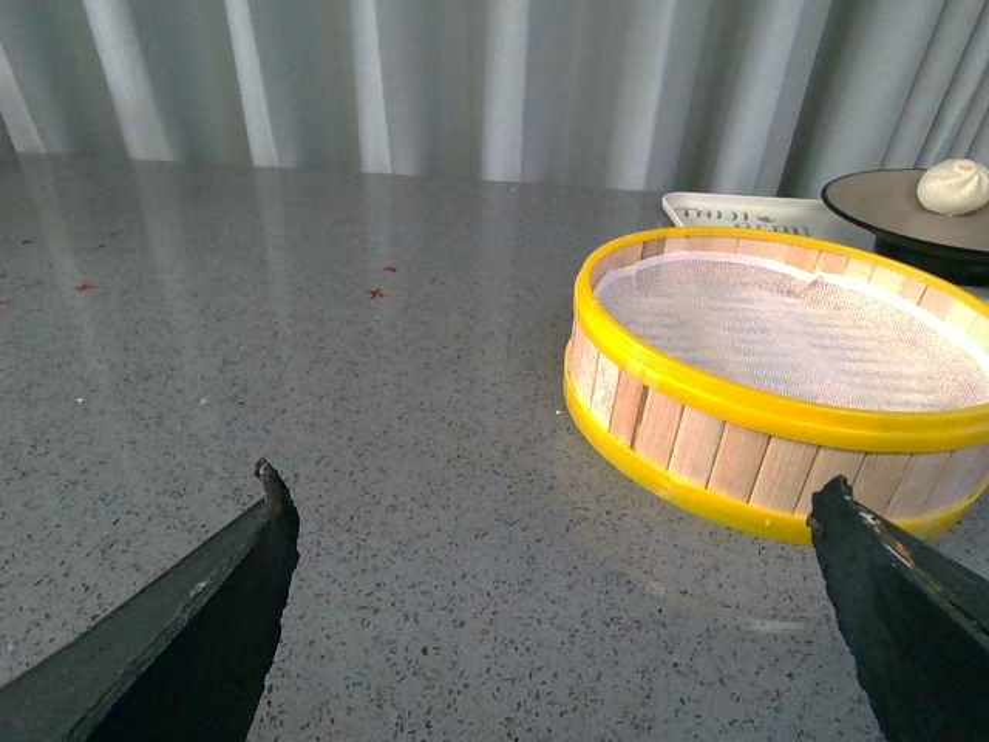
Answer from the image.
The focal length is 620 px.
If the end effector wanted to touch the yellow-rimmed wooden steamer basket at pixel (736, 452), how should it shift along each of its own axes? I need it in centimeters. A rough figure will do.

right: 9 centimetres, down: 9 centimetres and forward: 13 centimetres

